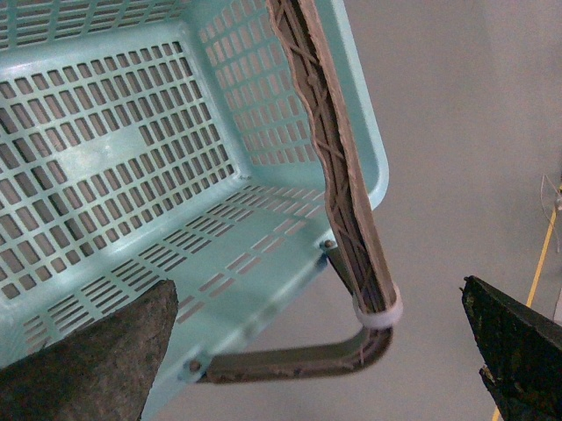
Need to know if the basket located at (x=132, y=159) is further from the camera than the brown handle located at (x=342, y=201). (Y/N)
Y

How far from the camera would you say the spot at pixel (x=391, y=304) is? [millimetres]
About 158 millimetres

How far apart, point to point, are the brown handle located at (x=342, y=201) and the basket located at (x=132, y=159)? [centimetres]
About 30.4 centimetres

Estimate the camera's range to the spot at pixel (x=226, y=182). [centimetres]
About 44.9 centimetres

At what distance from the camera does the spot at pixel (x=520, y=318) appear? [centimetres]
About 7.9 centimetres

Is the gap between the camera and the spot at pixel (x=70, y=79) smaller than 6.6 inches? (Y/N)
N

